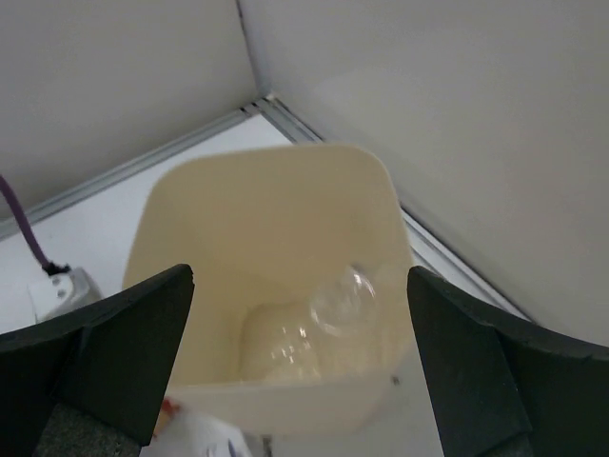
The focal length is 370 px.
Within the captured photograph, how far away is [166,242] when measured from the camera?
0.320 meters

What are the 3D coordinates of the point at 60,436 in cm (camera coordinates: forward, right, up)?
(7.5, -5.1, -4.3)

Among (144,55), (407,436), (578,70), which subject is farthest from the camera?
(144,55)

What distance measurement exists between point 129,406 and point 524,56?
0.373 m

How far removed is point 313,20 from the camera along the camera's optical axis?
566mm

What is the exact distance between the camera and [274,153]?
1.089ft

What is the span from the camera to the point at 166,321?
0.409 ft

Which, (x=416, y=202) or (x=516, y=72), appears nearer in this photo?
(x=516, y=72)

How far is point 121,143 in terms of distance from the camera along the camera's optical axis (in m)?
0.759

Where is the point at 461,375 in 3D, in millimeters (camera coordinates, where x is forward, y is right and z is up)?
(95, 38, -38)

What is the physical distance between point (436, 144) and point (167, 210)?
1.099 ft

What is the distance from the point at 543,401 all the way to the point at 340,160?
283 mm

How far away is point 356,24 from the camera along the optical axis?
0.486m

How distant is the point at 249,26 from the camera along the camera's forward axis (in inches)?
29.38

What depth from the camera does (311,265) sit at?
451mm

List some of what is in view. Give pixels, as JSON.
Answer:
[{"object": "clear bottle", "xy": [332, 296]}]

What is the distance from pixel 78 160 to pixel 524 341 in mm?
843

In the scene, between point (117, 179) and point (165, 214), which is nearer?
point (165, 214)
